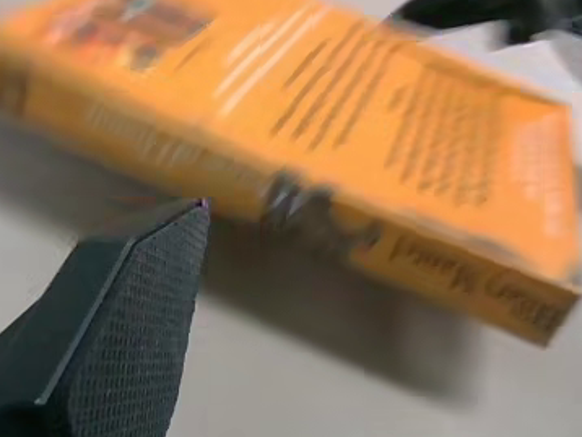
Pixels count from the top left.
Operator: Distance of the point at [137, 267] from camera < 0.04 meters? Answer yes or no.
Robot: no
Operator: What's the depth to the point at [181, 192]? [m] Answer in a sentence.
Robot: In this image, the depth of the point at [181, 192] is roughly 0.240 meters.
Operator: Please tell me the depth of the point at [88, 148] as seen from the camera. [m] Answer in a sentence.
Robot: Relative to the camera, the point at [88, 148] sits at a depth of 0.244 meters.
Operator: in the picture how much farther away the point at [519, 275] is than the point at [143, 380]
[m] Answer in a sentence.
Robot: Relative to the camera, the point at [519, 275] is deeper than the point at [143, 380] by 0.135 meters.
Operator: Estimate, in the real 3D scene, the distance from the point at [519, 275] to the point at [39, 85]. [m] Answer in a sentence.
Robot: Between the point at [519, 275] and the point at [39, 85], the distance is 0.182 meters.
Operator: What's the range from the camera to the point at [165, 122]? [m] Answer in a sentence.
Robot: The range from the camera to the point at [165, 122] is 0.231 meters.
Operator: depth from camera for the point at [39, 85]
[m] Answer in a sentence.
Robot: Seen from the camera, the point at [39, 85] lies at a depth of 0.237 meters.
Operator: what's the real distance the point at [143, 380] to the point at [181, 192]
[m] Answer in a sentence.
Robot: The point at [143, 380] and the point at [181, 192] sit about 0.166 meters from each other.
